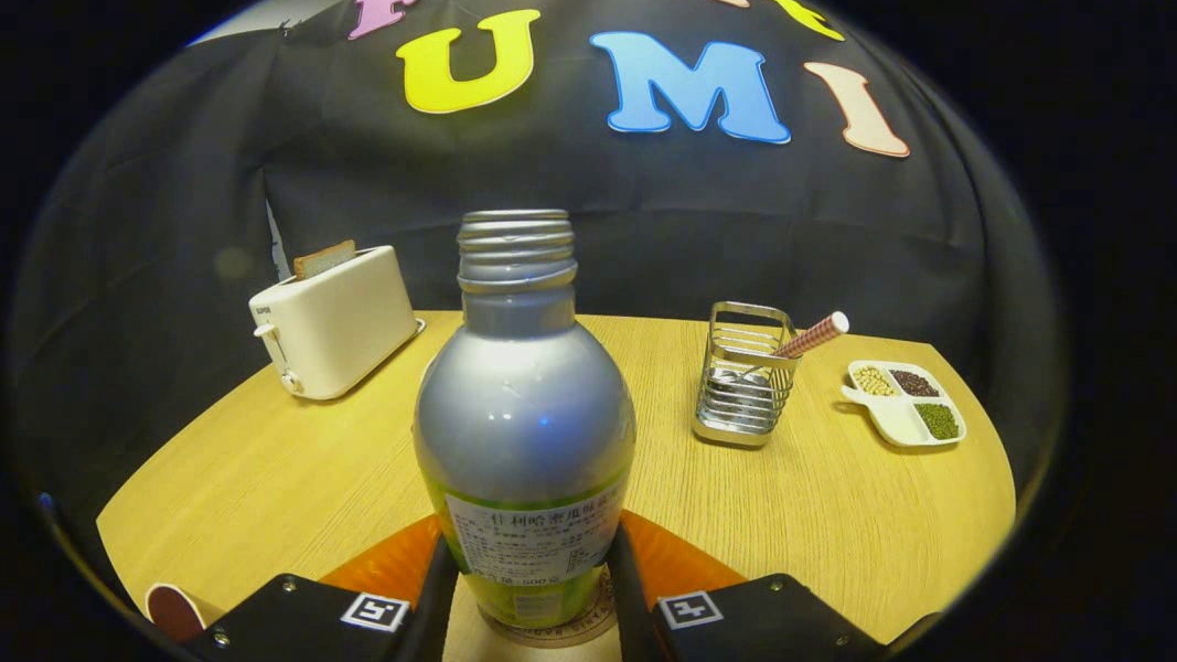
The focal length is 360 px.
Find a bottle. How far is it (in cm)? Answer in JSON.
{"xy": [524, 424], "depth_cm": 7.2}
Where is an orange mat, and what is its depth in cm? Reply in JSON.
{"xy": [386, 562], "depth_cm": 9.3}
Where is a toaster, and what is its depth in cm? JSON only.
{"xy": [336, 319], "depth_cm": 37.8}
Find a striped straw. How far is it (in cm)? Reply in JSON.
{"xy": [813, 334], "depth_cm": 16.0}
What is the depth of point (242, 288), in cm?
70.2
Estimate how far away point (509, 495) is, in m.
0.075
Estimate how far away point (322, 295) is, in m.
0.351
